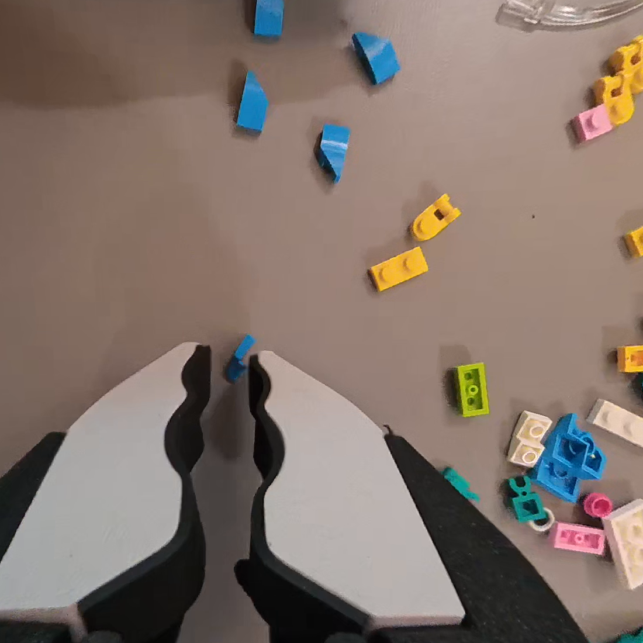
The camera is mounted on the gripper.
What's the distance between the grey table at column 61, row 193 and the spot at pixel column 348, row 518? roughly 130 mm
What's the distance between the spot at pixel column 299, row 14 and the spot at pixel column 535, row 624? roughly 165 mm
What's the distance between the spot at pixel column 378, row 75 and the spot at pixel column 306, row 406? roughly 107 mm
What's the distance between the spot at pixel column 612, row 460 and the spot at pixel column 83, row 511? roughly 167 mm
